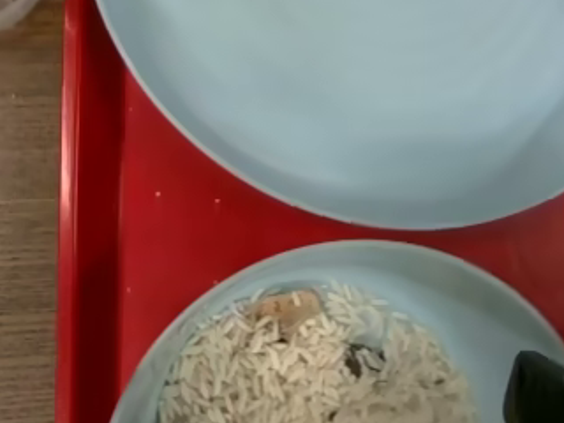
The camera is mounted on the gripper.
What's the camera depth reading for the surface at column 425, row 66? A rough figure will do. About 7 inches
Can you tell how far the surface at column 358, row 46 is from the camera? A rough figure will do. About 7 inches
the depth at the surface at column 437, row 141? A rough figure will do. About 7 inches
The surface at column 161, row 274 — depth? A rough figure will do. About 7 inches
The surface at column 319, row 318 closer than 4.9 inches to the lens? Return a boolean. False
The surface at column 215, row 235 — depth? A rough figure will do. About 7 inches
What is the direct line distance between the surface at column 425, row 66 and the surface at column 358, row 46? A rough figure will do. About 1 inch
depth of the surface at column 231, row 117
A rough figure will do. About 7 inches
